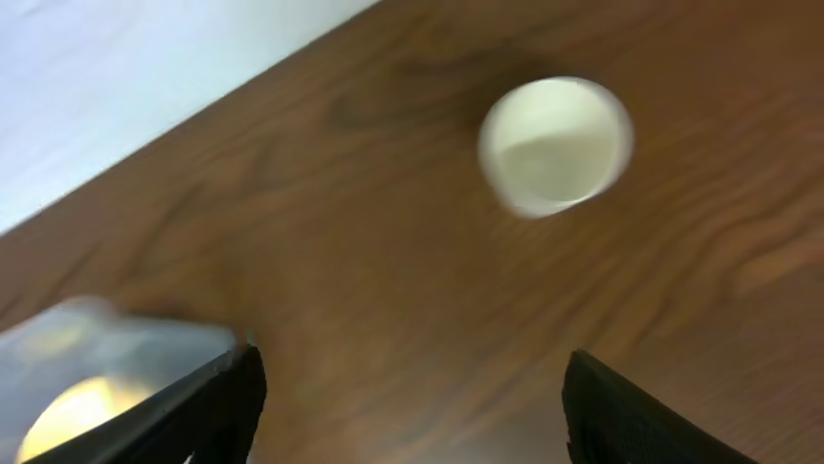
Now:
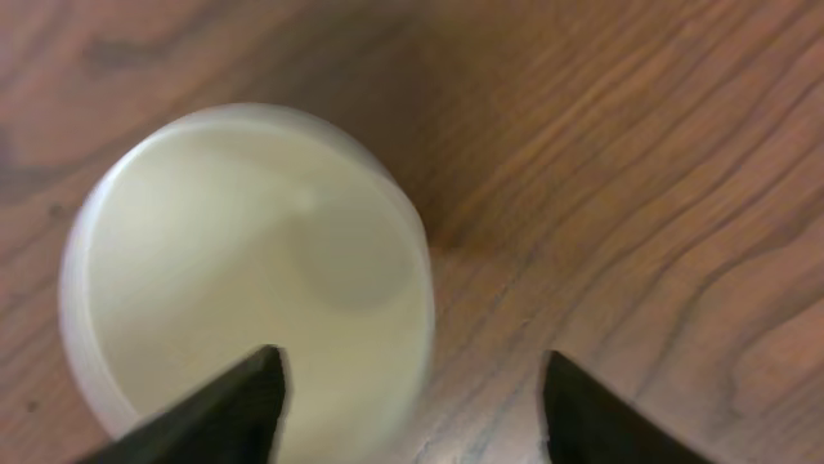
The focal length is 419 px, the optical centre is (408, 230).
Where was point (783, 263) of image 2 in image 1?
[766, 225]
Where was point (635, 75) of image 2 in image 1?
[700, 122]
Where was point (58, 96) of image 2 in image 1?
[379, 82]
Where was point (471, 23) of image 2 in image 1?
[616, 83]
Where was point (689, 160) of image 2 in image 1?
[722, 167]
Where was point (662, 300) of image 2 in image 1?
[698, 235]
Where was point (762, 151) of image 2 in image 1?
[762, 169]
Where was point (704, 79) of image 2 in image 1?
[736, 129]
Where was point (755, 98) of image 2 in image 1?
[761, 142]
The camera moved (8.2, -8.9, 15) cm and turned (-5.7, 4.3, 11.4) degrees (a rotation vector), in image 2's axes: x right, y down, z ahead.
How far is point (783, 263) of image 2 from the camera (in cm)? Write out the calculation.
Same point in image 1: (766, 225)
Lens distortion: small
With the camera's turn undone = (766, 225) rotated by (5.7, -4.3, -11.4) degrees = (708, 120)
Disparity in y = 120 - 263 = -143 px
Pixels from centre = 120 - 230 = -110 px
Depth = (focal length * move down - pixels from centre * move ahead) / disparity = (419 * (-8.9) - (-110) * 15) / (-143) = (-3729.1 - (-1650)) / (-143) = -2079.1 / (-143) = 14.5 cm
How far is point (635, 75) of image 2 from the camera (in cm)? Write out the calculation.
Same point in image 1: (700, 122)
Lens distortion: small
With the camera's turn undone = (700, 122) rotated by (5.7, -4.3, -11.4) degrees = (635, 30)
Disparity in y = 30 - 75 = -45 px
Pixels from centre = 30 - 230 = -200 px
Depth = (focal length * move down - pixels from centre * move ahead) / disparity = (419 * (-8.9) - (-200) * 15) / (-45) = (-3729.1 - (-3000)) / (-45) = -729.1 / (-45) = 16.2 cm
